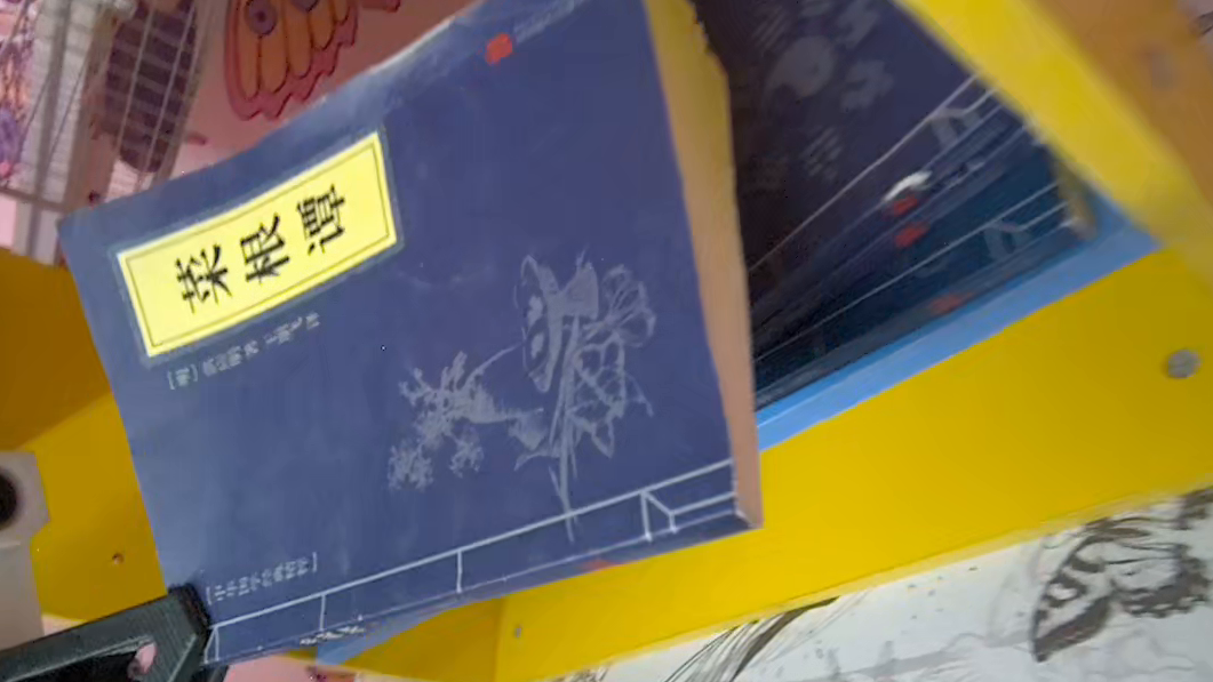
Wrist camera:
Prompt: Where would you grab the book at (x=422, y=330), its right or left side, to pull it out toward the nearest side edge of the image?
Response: left

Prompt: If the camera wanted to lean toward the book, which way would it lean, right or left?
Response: left

